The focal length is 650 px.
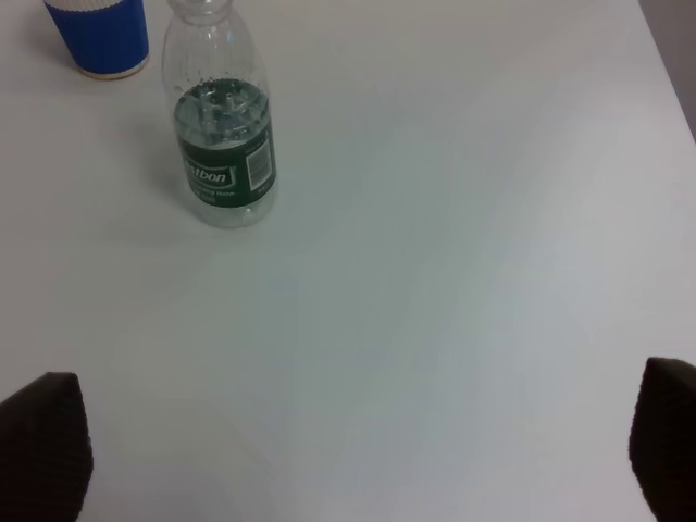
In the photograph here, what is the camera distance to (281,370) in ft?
1.264

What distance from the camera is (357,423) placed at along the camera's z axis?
367 mm

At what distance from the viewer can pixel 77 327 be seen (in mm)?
400

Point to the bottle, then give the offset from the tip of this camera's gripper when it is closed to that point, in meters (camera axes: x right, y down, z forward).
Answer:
(223, 143), offset (-0.075, -0.101, 0.261)

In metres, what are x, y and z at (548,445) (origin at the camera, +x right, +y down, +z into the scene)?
(0.111, 0.099, 0.362)

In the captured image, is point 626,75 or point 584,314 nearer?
point 584,314

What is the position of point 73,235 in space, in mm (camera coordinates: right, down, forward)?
(-182, -20, 443)

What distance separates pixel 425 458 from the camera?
1.168ft

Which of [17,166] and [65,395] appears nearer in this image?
[65,395]

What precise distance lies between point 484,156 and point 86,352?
12.20 inches

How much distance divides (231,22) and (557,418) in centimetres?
28.2

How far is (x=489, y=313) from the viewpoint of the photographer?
1.352 ft

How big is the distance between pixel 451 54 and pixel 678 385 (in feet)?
1.659

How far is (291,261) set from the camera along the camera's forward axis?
17.06 inches

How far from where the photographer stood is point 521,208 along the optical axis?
46.6cm

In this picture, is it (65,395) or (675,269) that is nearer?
(65,395)

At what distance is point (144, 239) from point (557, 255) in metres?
0.277

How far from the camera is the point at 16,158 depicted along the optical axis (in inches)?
19.11
